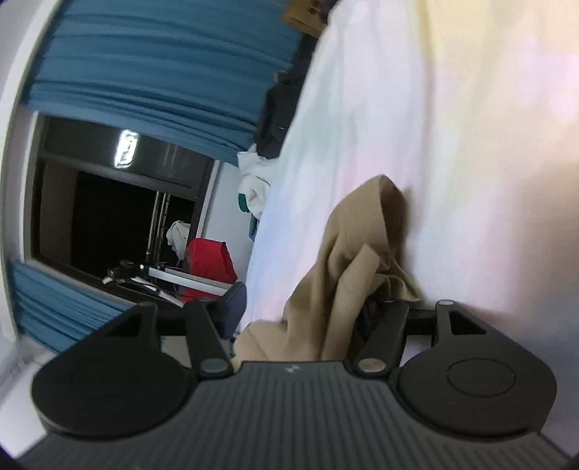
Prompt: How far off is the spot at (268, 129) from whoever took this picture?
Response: about 86.4 cm

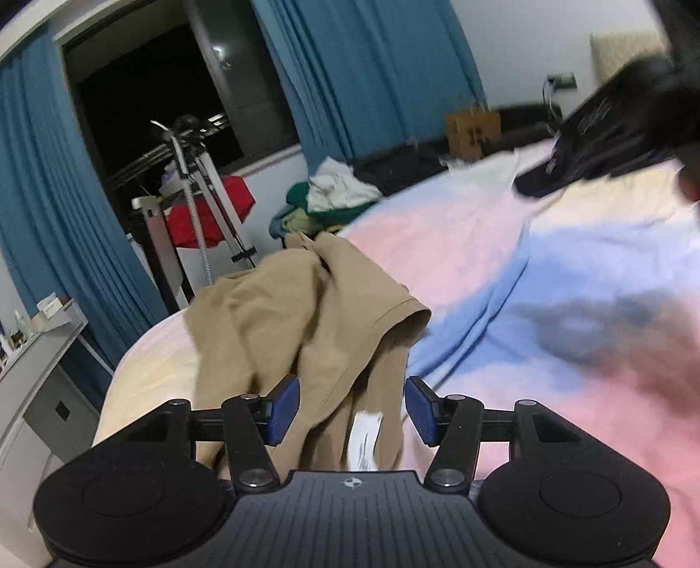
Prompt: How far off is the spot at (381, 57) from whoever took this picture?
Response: about 136.9 cm

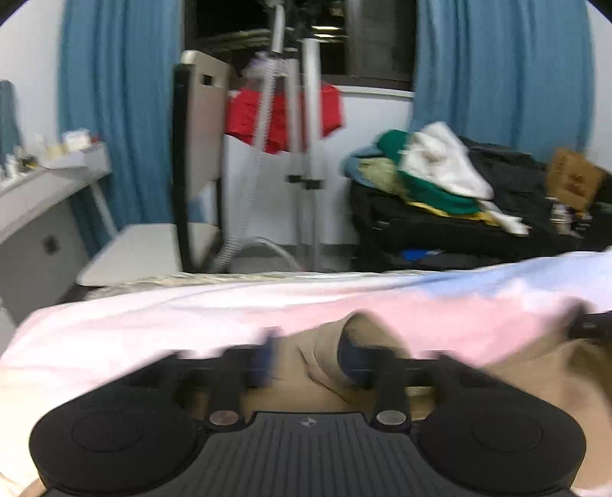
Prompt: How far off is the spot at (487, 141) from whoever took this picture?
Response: about 105.3 cm

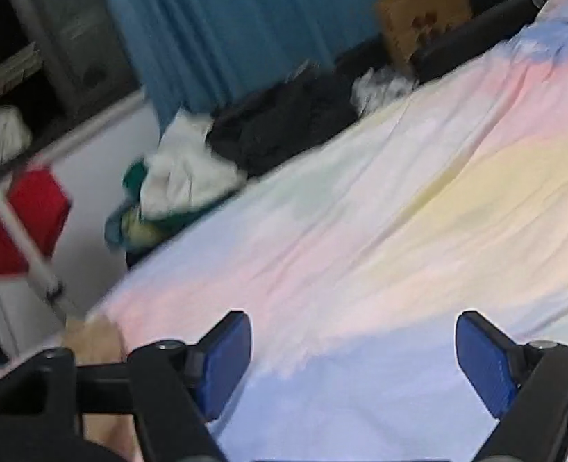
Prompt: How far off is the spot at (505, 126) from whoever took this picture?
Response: about 50.6 cm

